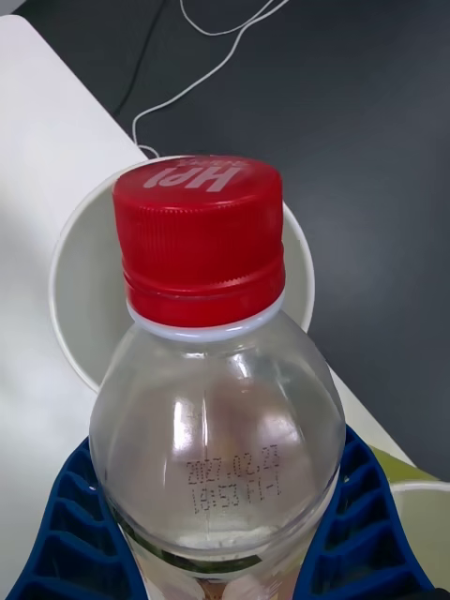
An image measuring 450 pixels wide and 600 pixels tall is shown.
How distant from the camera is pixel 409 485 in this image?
26.2cm

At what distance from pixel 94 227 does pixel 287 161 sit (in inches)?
44.37

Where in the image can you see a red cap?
[198, 233]

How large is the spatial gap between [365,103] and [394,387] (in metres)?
0.997

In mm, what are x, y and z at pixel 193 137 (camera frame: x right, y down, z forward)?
(-101, -604, 1339)

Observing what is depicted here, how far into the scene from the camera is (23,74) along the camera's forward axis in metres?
0.581

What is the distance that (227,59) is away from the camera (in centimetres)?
138.1

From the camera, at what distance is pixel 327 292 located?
121.1 cm

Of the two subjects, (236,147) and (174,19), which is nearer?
(236,147)

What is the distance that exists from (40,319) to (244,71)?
1.270 metres

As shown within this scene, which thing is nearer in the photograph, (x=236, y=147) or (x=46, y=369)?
(x=46, y=369)

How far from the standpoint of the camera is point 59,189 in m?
0.554

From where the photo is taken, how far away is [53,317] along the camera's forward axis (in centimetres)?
28.9

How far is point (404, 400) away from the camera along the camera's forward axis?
1.138 meters

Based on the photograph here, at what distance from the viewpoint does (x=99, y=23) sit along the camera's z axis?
1451 mm

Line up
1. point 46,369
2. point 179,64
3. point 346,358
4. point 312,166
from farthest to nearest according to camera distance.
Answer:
point 179,64
point 312,166
point 346,358
point 46,369

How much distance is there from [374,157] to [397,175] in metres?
0.099

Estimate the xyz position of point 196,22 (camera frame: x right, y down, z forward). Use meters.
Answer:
(-0.097, -1.093, 1.420)
